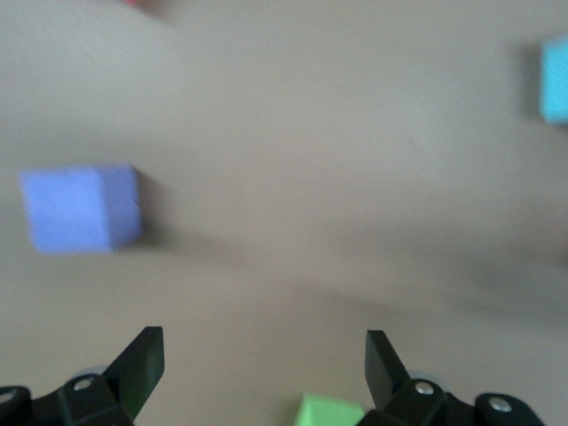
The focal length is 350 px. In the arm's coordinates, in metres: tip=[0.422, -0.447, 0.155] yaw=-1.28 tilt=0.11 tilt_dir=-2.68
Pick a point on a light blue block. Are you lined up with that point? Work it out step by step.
Light blue block: at (82, 208)
Spot straight below the gripper: (272, 249)
Error right in the picture ≈ -0.138 m
Error up in the picture ≈ 0.053 m
Picture right, in the arm's axes = (cos(yaw), sin(yaw)) = (cos(-1.28), sin(-1.28)) = (0.287, -0.958)
Picture up, in the arm's axes = (-sin(yaw), cos(yaw)) = (0.958, 0.287)
Move = error right · picture right + error up · picture up = -0.138 · (0.287, -0.958) + 0.053 · (0.958, 0.287) = (0.011, 0.147) m
New position = tip + move = (0.422, -0.447) + (0.011, 0.147) = (0.433, -0.300) m
Length of the move = √(0.011² + 0.147²) = 0.147 m
Lined up (within 0.02 m)? 0.147 ≥ 0.02, so no
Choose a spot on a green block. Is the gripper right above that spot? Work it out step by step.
Green block: at (320, 410)
Spot straight below the gripper: (272, 249)
Error right in the picture ≈ 0.045 m
Error up in the picture ≈ -0.169 m
Picture right, in the arm's axes = (cos(yaw), sin(yaw)) = (cos(-1.28), sin(-1.28)) = (0.287, -0.958)
Picture up, in the arm's axes = (-sin(yaw), cos(yaw)) = (0.958, 0.287)
Move = error right · picture right + error up · picture up = 0.045 · (0.287, -0.958) + (-0.169) · (0.958, 0.287) = (-0.149, -0.092) m
New position = tip + move = (0.422, -0.447) + (-0.149, -0.092) = (0.273, -0.539) m
Length of the move = √((-0.149)² + (-0.092)²) = 0.175 m
Lined up (within 0.02 m)? 0.175 ≥ 0.02, so no
